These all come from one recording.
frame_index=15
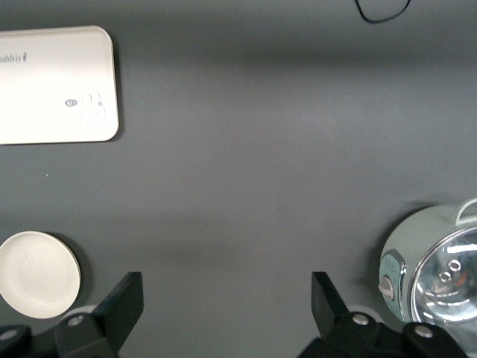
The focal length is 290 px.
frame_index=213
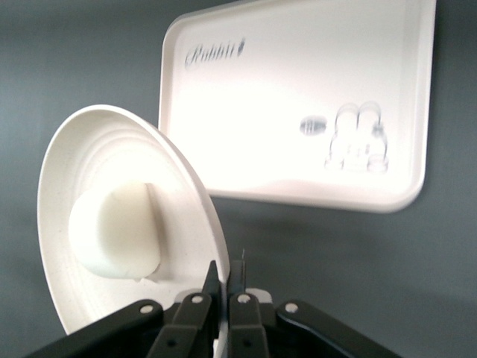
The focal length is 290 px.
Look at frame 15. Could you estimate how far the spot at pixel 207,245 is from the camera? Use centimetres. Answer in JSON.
{"result_cm": 61.1}
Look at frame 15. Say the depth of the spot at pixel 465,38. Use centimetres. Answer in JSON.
{"result_cm": 51.6}
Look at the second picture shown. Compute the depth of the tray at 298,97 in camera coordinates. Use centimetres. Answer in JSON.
{"result_cm": 31.0}
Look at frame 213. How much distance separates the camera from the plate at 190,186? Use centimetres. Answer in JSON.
{"result_cm": 13.7}
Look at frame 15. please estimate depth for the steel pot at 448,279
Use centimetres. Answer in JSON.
{"result_cm": 42.4}
